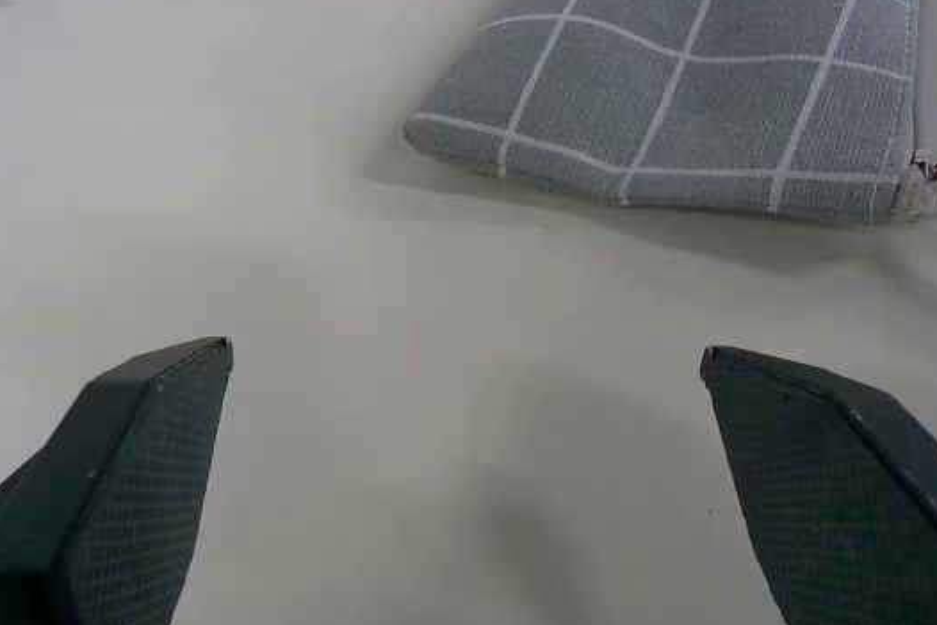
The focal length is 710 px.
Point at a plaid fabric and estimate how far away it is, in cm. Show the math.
Location: (702, 48)
Endpoints: (482, 28), (915, 59)
Span in pixels = √((915 - 482)² + (59 - 28)²) = 434 px
Real span ≈ 12.8 cm
Distance from the camera = focal length · real span / span in pixels = 710 · 12.8 / 434 = 20.9 cm
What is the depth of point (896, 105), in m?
0.184
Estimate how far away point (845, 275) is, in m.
0.176
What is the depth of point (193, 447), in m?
0.085
